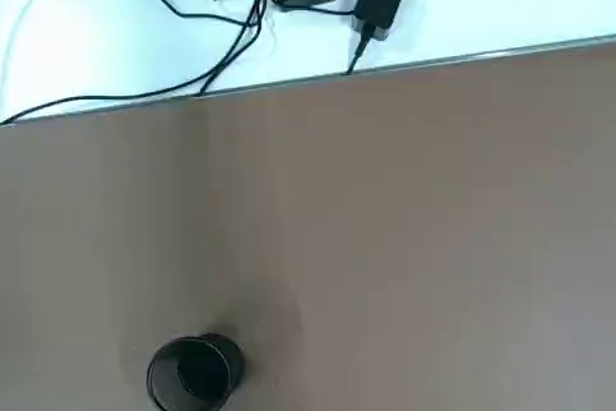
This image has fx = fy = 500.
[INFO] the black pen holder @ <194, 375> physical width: 4.2 inches.
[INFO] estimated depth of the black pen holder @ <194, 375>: 24.0 inches.
